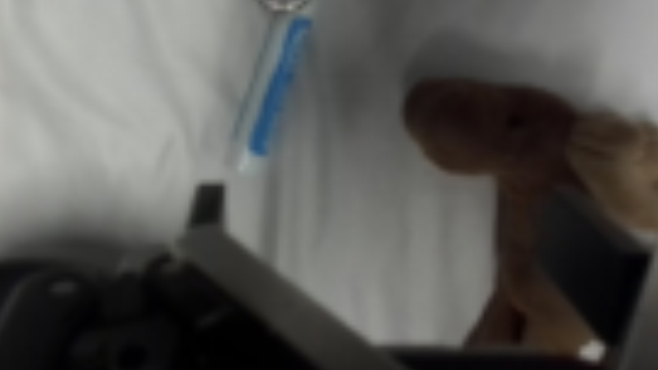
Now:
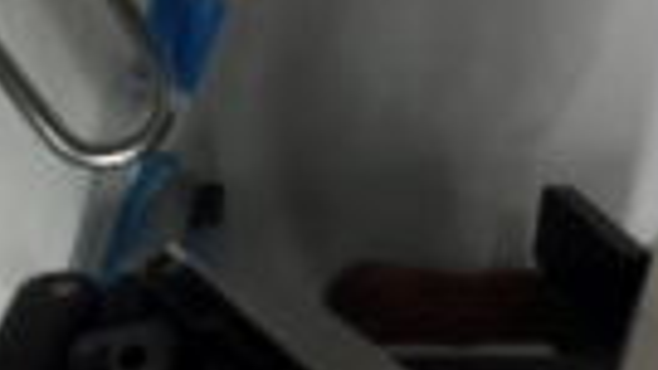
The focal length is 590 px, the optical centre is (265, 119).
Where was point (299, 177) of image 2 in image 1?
[379, 37]
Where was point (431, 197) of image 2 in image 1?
[456, 50]
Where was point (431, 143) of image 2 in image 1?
[456, 18]
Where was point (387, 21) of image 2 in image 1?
out of view
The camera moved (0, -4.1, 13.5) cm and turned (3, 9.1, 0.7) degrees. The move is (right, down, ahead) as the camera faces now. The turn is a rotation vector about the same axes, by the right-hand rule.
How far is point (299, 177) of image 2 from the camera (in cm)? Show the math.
In image 1: (379, 37)
Lens distortion: small
Corrected for the turn = (379, 37) rotated by (-3, -9.1, -0.7) degrees = (283, 69)
Disparity in y = 69 − 177 = -108 px
Pixels from centre = 69 − 119 = -50 px
Depth = (focal length × move down − pixels from centre × move ahead) / disparity = (590 × (-4.1) − (-50) × 13.5) / (-108) = (-2419 − (-675)) / (-108) = -1744 / (-108) = 16.1 cm
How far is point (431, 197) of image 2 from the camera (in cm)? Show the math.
In image 1: (456, 50)
Lens distortion: small
Corrected for the turn = (456, 50) rotated by (-3, -9.1, -0.7) degrees = (355, 82)
Disparity in y = 82 − 197 = -115 px
Pixels from centre = 82 − 119 = -37 px
Depth = (focal length × move down − pixels from centre × move ahead) / disparity = (590 × (-4.1) − (-37) × 13.5) / (-115) = (-2419 − (-499.5)) / (-115) = -1919.5 / (-115) = 16.7 cm
